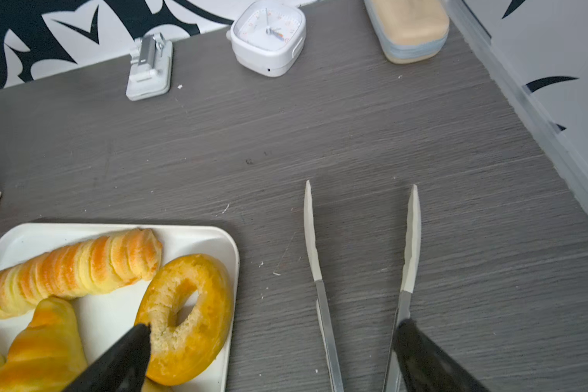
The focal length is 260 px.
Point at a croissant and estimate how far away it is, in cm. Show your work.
Location: (98, 265)
Endpoints: (61, 247), (75, 297)
Size in pixels = √((75 - 61)² + (297 - 247)²) = 52 px
Actual size ≈ 5.1 cm
Depth = focal length · actual size / size in pixels = 260 · 5.1 / 52 = 25.5 cm
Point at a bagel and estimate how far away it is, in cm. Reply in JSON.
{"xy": [186, 344], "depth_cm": 20.4}
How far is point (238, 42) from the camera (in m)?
0.34
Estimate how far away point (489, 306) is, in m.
0.21
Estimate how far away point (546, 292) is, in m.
0.21
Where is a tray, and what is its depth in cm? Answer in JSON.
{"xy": [106, 313], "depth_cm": 26.5}
